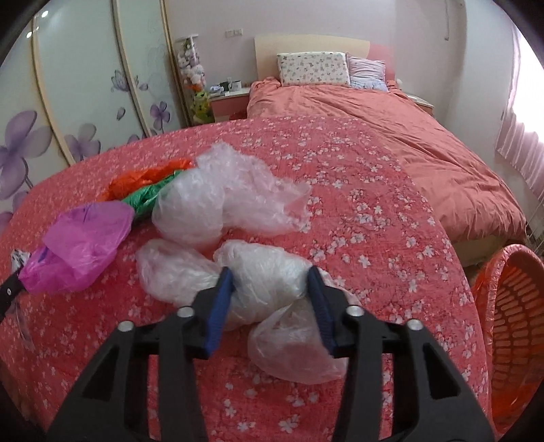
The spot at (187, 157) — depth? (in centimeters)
27.6 cm
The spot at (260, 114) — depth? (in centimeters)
115.6 cm
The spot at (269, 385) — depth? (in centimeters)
9.3 cm
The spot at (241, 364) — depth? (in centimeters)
10.3 cm
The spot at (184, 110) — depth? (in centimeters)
200.0 cm
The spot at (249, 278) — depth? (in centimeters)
10.8 cm
